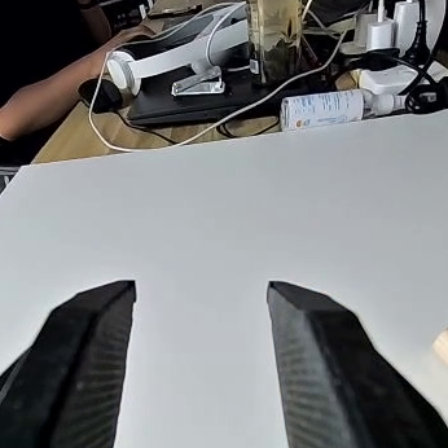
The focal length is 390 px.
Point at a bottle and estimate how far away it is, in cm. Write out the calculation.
Location: (336, 108)
Edges: (281, 115), (404, 99)
Size in the image = sqrt((404 - 281)**2 + (115 - 99)**2) = 124 px
Real size ~ 14.1 cm
Distance from the camera = focal length * real size / size in the image = 390 * 14.1 / 124 = 44.3 cm
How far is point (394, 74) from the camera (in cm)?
48.7
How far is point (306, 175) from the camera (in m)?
0.388
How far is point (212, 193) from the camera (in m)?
0.391
